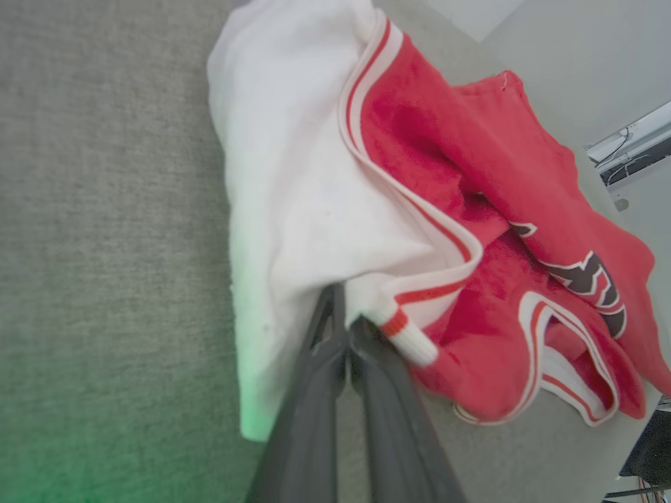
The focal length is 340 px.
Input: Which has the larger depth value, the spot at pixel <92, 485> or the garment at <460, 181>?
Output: garment at <460, 181>
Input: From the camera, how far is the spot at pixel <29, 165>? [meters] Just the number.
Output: 0.081
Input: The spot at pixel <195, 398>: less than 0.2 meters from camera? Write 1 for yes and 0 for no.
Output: 1
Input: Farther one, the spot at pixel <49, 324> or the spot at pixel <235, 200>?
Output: spot at pixel <235, 200>
